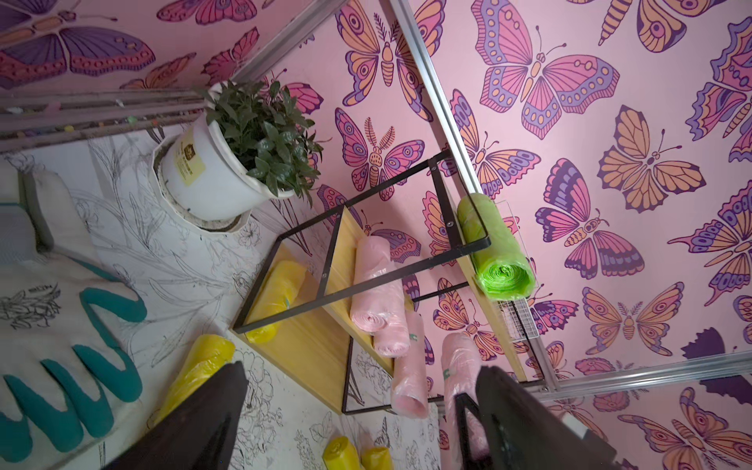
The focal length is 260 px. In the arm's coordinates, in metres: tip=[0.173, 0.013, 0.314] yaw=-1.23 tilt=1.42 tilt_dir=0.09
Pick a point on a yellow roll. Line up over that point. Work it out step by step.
Yellow roll: at (212, 351)
Going straight down, the gripper lands at: (24, 456)
Error right in the image: about 0.088 m
Error up in the image: about 0.099 m
Image right, in the arm's axes = (cos(yaw), sin(yaw)) = (cos(-1.23), sin(-1.23)) = (0.334, -0.942)
Image up, in the arm's axes = (-sin(yaw), cos(yaw)) = (0.942, 0.334)
Move = error right * image right + error up * image up = 0.088 * (0.334, -0.942) + 0.099 * (0.942, 0.334) = (0.123, -0.050) m
Target = tip + move = (0.173, 0.013) + (0.123, -0.050) = (0.296, -0.037) m
Length of the move = sqrt(0.123^2 + (-0.050)^2) = 0.133 m
Lined up before moving (within 0.02 m)? 0.133 >= 0.02, so no
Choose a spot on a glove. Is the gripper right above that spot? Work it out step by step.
Glove: at (56, 338)
Going straight down, the gripper lands at: (24, 456)
Error right in the image: about -0.037 m, ignoring height (the point only appears right of the landing spot because of the viewpoint)
Error up in the image: about 0.067 m
Image right, in the arm's axes = (cos(yaw), sin(yaw)) = (cos(-1.23), sin(-1.23)) = (0.334, -0.942)
Image up, in the arm's axes = (-sin(yaw), cos(yaw)) = (0.942, 0.334)
Move = error right * image right + error up * image up = -0.037 * (0.334, -0.942) + 0.067 * (0.942, 0.334) = (0.051, 0.057) m
Target = tip + move = (0.173, 0.013) + (0.051, 0.057) = (0.224, 0.070) m
Length of the move = sqrt(0.051^2 + 0.057^2) = 0.076 m
Lined up (within 0.02 m)? 0.076 >= 0.02, so no
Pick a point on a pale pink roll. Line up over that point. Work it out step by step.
Pale pink roll: at (408, 384)
Going straight down, the gripper lands at: (24, 456)
Error right in the image: about 0.284 m
Error up in the image: about 0.092 m
Image right, in the arm's axes = (cos(yaw), sin(yaw)) = (cos(-1.23), sin(-1.23)) = (0.334, -0.942)
Image up, in the arm's axes = (-sin(yaw), cos(yaw)) = (0.942, 0.334)
Move = error right * image right + error up * image up = 0.284 * (0.334, -0.942) + 0.092 * (0.942, 0.334) = (0.182, -0.237) m
Target = tip + move = (0.173, 0.013) + (0.182, -0.237) = (0.355, -0.224) m
Length of the move = sqrt(0.182^2 + (-0.237)^2) = 0.299 m
Lined up before moving (within 0.02 m)? 0.299 >= 0.02, so no
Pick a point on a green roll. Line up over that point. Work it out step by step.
Green roll: at (505, 276)
Going straight down, the gripper lands at: (24, 456)
Error right in the image: about 0.188 m
Error up in the image: about 0.139 m
Image right, in the arm's axes = (cos(yaw), sin(yaw)) = (cos(-1.23), sin(-1.23)) = (0.334, -0.942)
Image up, in the arm's axes = (-sin(yaw), cos(yaw)) = (0.942, 0.334)
Move = error right * image right + error up * image up = 0.188 * (0.334, -0.942) + 0.139 * (0.942, 0.334) = (0.194, -0.131) m
Target = tip + move = (0.173, 0.013) + (0.194, -0.131) = (0.367, -0.118) m
Length of the move = sqrt(0.194^2 + (-0.131)^2) = 0.234 m
Lined up before moving (within 0.02 m)? 0.234 >= 0.02, so no
